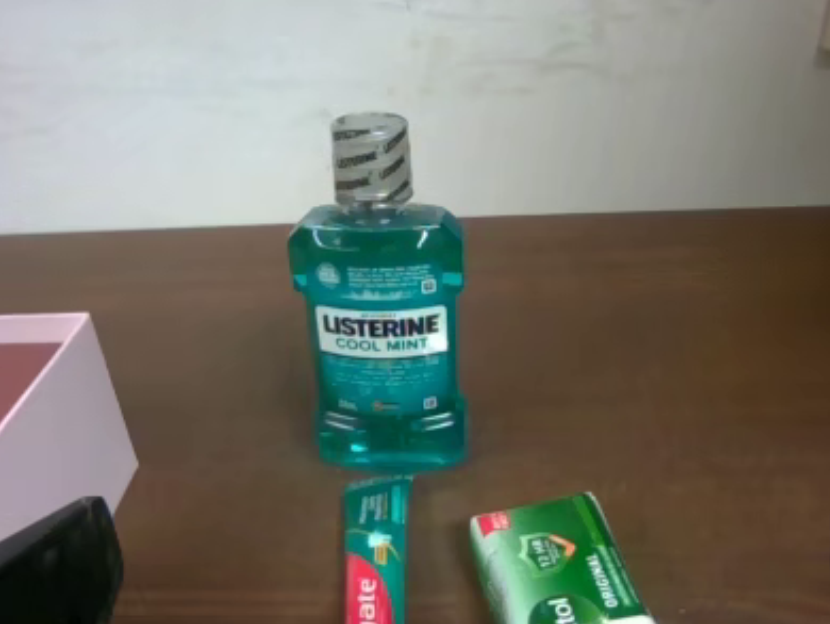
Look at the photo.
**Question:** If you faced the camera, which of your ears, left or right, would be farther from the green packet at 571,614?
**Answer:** Right

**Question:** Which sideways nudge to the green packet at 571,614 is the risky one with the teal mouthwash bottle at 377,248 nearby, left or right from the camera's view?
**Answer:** Left

